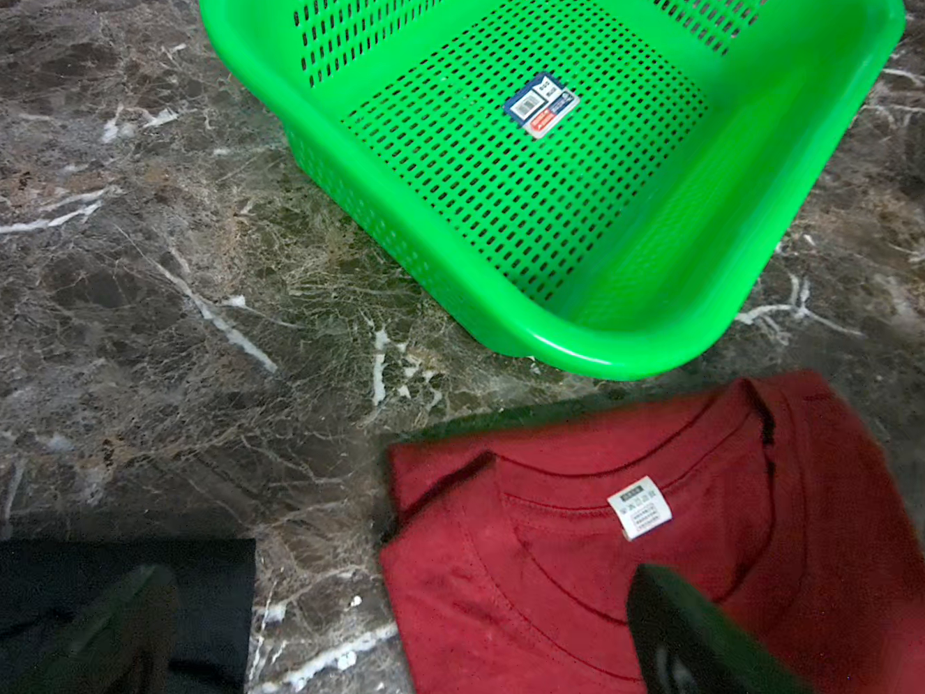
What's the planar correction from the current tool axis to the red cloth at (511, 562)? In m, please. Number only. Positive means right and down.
[0.049, 0.096]

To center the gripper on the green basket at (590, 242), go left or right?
right

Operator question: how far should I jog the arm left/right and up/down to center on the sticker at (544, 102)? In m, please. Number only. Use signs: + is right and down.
[0.102, -0.068]

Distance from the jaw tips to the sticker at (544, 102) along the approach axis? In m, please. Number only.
0.302

